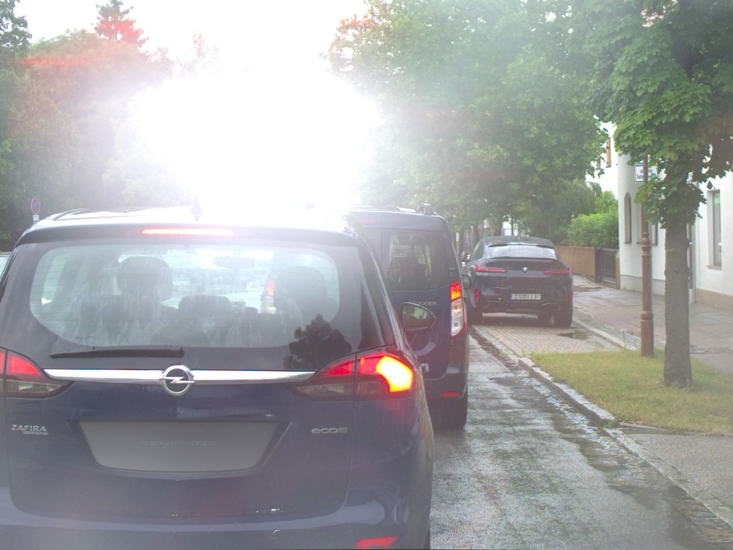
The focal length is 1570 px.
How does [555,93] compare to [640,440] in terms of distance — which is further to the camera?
[555,93]

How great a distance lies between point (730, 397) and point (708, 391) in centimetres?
30

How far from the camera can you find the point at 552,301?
2775 cm

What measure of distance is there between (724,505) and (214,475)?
4519 mm

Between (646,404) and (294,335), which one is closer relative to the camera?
(294,335)

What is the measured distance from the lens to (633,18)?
14894 millimetres

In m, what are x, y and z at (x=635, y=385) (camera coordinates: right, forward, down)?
(2.64, 15.36, 1.07)

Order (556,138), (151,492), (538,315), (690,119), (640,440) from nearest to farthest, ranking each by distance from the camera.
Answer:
(151,492) < (640,440) < (690,119) < (538,315) < (556,138)

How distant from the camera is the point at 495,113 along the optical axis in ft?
127

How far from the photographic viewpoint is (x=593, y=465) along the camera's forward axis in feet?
35.5

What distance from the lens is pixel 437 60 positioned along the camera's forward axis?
40.5 metres

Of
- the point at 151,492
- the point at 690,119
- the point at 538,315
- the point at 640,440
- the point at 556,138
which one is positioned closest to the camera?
the point at 151,492

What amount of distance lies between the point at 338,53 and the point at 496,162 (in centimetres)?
589

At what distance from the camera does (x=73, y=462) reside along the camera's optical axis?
538 cm

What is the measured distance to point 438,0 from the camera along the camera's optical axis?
41831 millimetres

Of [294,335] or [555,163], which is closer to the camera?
[294,335]

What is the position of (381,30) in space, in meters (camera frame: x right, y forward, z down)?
(0.44, 45.03, -6.96)

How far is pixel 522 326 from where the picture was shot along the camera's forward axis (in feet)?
90.7

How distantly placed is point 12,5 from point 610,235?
24130 mm

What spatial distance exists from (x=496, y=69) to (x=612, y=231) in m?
18.5

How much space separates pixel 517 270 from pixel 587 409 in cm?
1367

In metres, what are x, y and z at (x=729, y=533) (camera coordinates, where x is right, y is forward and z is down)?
(1.92, 8.30, 1.36)

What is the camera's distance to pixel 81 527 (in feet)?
17.2
